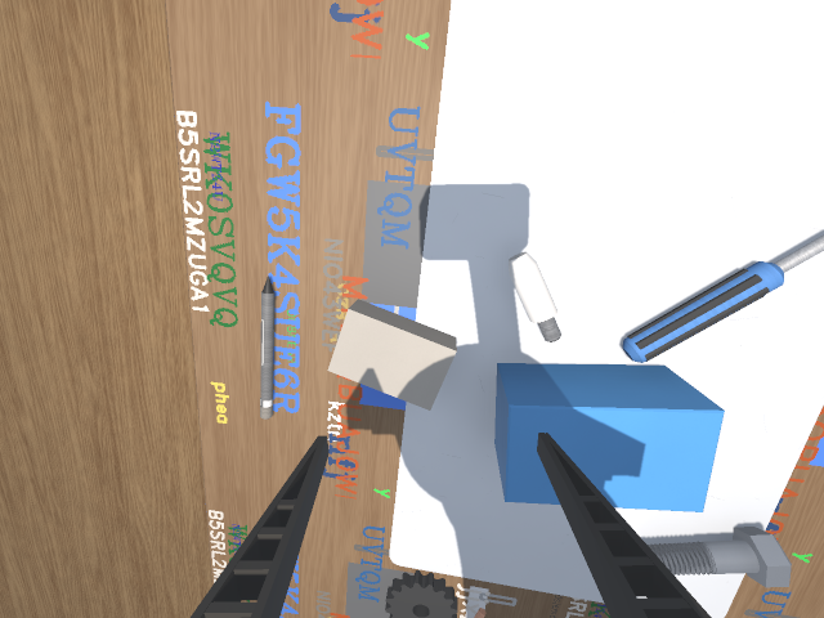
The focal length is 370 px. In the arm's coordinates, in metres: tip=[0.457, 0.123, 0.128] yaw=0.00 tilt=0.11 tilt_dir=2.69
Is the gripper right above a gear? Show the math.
Gear: at (421, 598)
Spot straight below the gripper: (440, 351)
Offset right in the picture: about -0.013 m
Offset up in the picture: about -0.183 m
Picture right, in the arm's axes = (cos(yaw), sin(yaw)) = (cos(0.00), sin(0.00)) = (1.000, 0.000)
Picture up, in the arm's axes = (-sin(yaw), cos(yaw)) = (0.000, 1.000)
Move = offset right * picture right + offset up * picture up = -0.013 * (1.000, 0.000) + (-0.183) * (0.000, 1.000) = (-0.013, -0.183) m
Goal = tip + move = (0.457, 0.123) + (-0.013, -0.183) = (0.444, -0.060) m
Length of the move = sqrt((-0.013)^2 + (-0.183)^2) = 0.183 m
Lined up (within 0.02 m)? 0.183 >= 0.02, so no
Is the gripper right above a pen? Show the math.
Pen: at (267, 350)
Spot straight below the gripper: (440, 351)
Offset right in the picture: about -0.100 m
Offset up in the picture: about -0.007 m
Picture right, in the arm's axes = (cos(yaw), sin(yaw)) = (cos(0.00), sin(0.00)) = (1.000, 0.000)
Picture up, in the arm's axes = (-sin(yaw), cos(yaw)) = (0.000, 1.000)
Move = offset right * picture right + offset up * picture up = -0.100 * (1.000, 0.000) + (-0.007) * (0.000, 1.000) = (-0.100, -0.007) m
Goal = tip + move = (0.457, 0.123) + (-0.100, -0.007) = (0.357, 0.116) m
Length of the move = sqrt((-0.100)^2 + (-0.007)^2) = 0.100 m
Lined up (within 0.02 m)? 0.100 >= 0.02, so no
